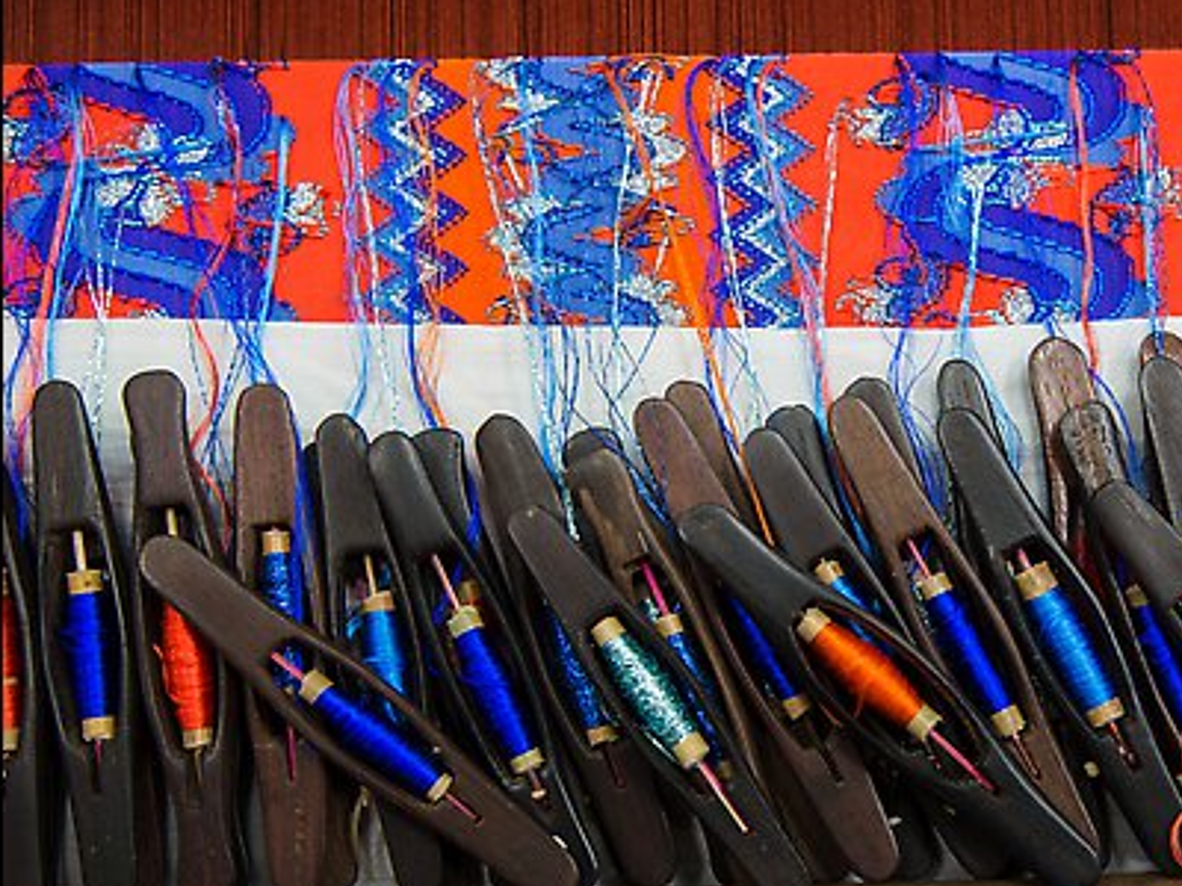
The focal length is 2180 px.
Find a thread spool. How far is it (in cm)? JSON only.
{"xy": [87, 648], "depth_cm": 61.8}
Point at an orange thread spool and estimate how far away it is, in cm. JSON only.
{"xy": [10, 671], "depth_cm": 61.9}
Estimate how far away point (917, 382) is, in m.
0.68
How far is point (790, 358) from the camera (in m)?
0.68
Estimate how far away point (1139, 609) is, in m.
0.63
